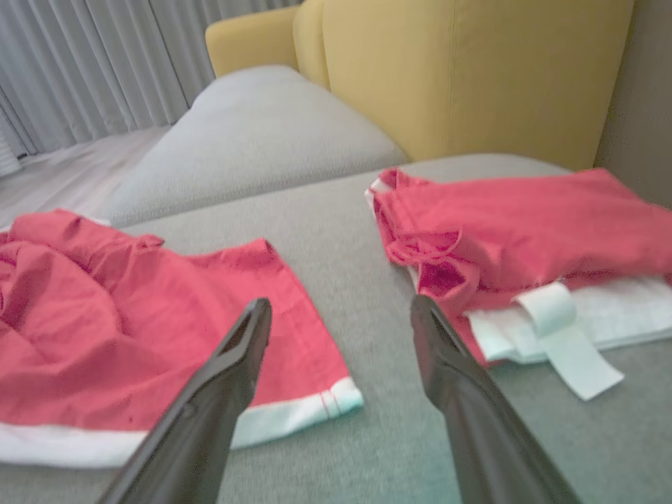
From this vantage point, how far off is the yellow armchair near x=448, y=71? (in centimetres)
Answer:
51.7 cm
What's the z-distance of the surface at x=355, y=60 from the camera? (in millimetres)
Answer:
956 mm
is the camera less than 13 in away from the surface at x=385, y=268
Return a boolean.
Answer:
True
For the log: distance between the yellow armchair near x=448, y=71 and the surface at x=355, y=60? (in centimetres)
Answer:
51.6 cm
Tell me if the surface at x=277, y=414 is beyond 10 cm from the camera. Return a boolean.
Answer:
True
